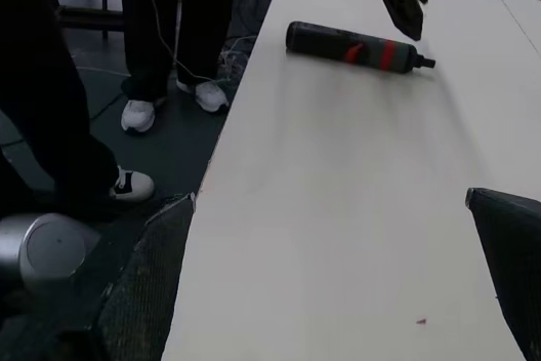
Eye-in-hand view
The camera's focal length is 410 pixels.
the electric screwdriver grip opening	3 cm
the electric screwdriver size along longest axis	17 cm
